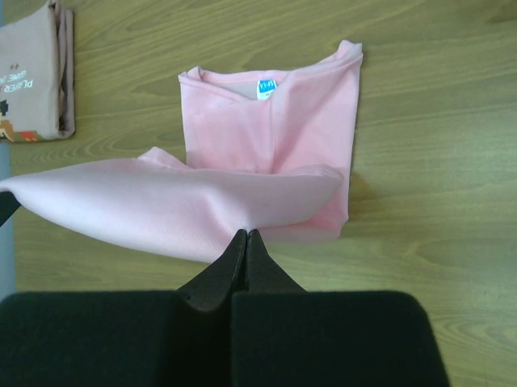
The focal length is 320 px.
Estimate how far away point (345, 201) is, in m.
0.319
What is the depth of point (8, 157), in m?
0.636
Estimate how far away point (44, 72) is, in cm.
50.3
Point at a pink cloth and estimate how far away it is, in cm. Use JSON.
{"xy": [299, 135], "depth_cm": 33.9}
